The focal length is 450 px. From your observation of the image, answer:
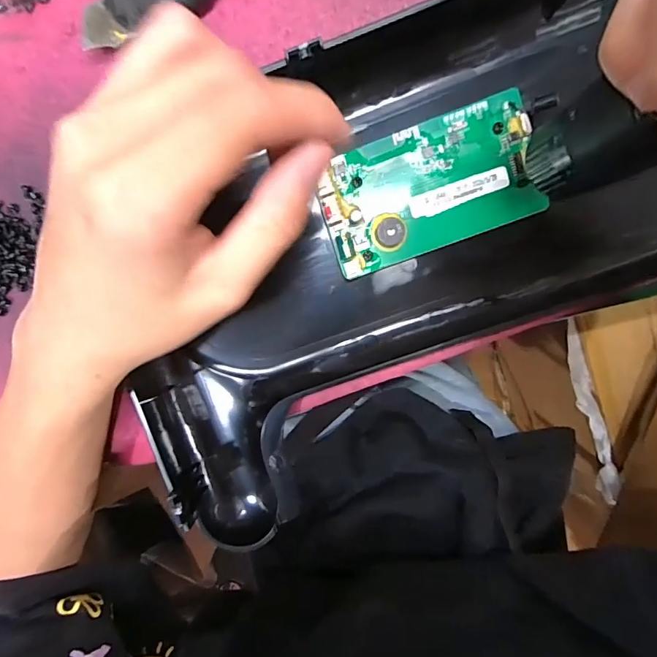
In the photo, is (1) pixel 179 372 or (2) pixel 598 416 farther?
(2) pixel 598 416

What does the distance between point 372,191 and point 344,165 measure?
19 mm

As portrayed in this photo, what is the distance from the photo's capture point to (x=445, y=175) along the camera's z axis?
9.41 inches

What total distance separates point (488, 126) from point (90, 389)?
0.221 m

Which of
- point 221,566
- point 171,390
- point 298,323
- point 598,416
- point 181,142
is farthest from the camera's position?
point 221,566

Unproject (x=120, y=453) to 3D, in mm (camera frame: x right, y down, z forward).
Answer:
(-128, 77, 259)

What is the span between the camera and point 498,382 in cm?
80.0

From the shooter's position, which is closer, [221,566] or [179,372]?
[179,372]

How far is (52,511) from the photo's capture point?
213 mm

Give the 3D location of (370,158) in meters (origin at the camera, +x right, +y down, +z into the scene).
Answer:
(0.020, -0.084, 0.236)

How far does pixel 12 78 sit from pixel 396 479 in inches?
14.94

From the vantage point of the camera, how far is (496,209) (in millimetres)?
240

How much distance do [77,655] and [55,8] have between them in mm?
349

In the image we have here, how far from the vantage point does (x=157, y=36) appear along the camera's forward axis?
0.134 metres

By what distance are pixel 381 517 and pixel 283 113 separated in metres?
0.327

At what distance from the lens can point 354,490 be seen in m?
0.380

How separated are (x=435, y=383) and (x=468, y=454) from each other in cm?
9.4

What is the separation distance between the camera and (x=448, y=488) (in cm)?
38.1

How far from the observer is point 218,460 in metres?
0.238

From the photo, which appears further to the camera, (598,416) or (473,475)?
(598,416)

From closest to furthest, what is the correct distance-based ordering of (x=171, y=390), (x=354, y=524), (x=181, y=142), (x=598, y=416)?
1. (x=181, y=142)
2. (x=171, y=390)
3. (x=354, y=524)
4. (x=598, y=416)

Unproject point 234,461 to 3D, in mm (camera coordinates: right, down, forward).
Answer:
(-54, 76, 244)

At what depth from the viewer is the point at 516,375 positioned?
741 mm
